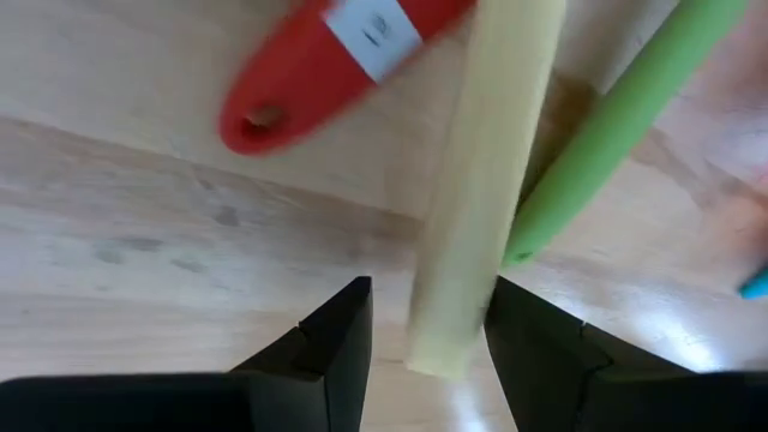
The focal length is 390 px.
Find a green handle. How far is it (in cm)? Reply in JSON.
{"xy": [700, 22], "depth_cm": 7.1}
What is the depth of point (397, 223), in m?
0.100
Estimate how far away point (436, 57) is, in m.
0.069
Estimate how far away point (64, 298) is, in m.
0.085
